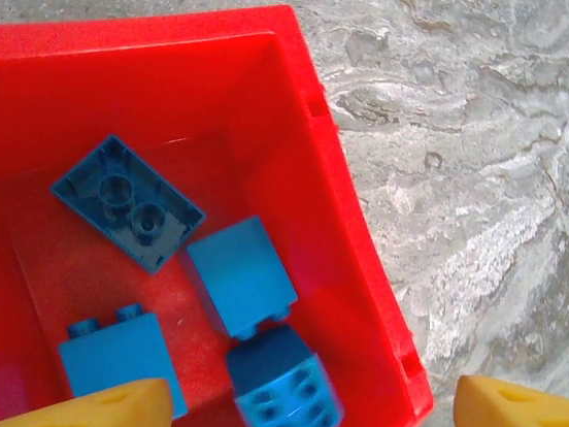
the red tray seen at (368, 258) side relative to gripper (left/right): Right
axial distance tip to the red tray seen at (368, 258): 1.8 inches
